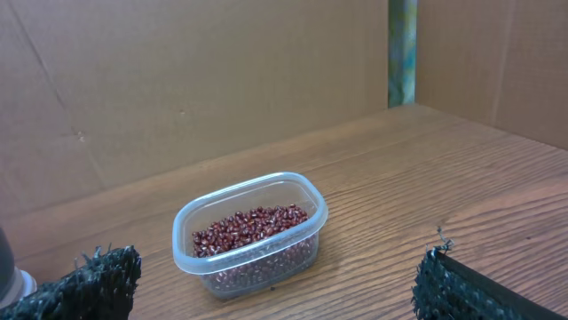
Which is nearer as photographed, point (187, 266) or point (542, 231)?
point (187, 266)

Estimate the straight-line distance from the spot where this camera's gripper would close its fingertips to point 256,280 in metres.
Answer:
0.21

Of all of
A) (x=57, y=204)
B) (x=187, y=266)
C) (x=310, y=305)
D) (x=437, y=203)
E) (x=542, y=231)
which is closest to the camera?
(x=187, y=266)

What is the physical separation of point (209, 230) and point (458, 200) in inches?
12.34

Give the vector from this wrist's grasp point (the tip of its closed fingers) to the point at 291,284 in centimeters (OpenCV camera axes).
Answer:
(1.1, 9.6, 20.6)

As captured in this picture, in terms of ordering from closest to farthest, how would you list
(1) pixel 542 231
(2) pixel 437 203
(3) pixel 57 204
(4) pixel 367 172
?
(1) pixel 542 231 → (2) pixel 437 203 → (4) pixel 367 172 → (3) pixel 57 204

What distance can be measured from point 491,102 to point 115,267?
0.61m

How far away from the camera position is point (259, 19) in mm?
544

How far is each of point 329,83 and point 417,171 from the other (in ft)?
0.95

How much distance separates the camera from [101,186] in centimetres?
57.8

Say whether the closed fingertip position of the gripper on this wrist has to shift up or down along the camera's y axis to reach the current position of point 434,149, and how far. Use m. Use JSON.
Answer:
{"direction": "up", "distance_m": 0.050}

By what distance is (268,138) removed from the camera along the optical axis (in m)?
0.64

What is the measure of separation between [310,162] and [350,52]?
0.27 metres

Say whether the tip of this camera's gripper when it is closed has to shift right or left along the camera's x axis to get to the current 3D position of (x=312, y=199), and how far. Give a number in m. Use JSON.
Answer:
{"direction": "right", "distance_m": 0.034}

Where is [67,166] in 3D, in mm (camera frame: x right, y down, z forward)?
(-410, 15, 546)

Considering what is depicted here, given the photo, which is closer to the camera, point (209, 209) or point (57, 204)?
point (209, 209)

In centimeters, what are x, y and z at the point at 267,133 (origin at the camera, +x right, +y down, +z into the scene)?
(-3.1, -5.5, 63.8)

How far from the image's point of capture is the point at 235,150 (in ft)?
2.07

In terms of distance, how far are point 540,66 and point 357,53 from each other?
0.31 metres

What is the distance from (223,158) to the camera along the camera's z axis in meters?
0.61

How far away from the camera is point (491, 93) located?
0.50 meters

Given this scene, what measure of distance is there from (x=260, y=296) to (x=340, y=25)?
53.1 cm

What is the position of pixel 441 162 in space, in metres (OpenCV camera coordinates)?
(0.250, 0.006, 0.448)

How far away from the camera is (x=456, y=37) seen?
1.784ft

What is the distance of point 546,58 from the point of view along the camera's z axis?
41.2cm

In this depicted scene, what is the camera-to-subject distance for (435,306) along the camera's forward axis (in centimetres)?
8.6

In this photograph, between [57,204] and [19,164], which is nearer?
[19,164]
